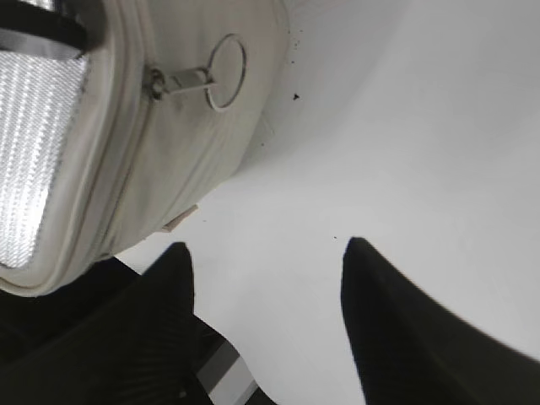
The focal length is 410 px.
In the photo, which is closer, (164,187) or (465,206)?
(164,187)

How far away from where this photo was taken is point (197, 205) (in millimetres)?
292

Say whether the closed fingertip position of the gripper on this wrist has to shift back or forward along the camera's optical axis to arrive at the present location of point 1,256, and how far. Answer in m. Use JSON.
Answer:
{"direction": "forward", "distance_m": 0.055}

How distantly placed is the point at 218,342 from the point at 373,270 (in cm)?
26.4

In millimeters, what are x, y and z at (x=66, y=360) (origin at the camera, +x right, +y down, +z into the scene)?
(-33, 27, 66)

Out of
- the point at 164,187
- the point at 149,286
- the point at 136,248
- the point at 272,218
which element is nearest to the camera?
the point at 149,286

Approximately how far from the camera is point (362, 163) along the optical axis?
0.237 m

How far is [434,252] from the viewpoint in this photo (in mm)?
239

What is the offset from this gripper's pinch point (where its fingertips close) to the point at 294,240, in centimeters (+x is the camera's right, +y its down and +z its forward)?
(1.6, 0.9, 15.0)

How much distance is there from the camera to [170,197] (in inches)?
7.60

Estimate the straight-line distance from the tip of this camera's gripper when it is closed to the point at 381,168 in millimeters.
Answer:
134

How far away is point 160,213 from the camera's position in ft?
0.626

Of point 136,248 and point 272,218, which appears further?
point 136,248

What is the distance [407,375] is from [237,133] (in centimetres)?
18.6

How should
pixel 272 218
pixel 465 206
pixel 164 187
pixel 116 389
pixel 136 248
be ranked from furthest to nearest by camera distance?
pixel 136 248 > pixel 272 218 > pixel 465 206 > pixel 164 187 > pixel 116 389

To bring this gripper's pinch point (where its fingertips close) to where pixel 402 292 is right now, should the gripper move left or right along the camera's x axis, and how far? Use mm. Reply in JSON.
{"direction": "right", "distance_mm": 29}

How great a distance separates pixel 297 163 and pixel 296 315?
113 millimetres

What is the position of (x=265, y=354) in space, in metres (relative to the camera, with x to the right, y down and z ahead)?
(-0.005, 0.127, 0.316)

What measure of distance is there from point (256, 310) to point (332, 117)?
0.154 meters

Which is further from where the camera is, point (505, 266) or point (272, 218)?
point (272, 218)

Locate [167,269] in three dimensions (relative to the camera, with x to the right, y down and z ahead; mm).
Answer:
(-25, 20, 99)

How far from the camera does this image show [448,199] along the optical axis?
22.6 cm

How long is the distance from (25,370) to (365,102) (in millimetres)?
198

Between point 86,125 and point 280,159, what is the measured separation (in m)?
0.135

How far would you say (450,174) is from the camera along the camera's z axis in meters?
0.221

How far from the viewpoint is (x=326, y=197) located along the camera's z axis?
9.93 inches

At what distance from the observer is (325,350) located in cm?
29.2
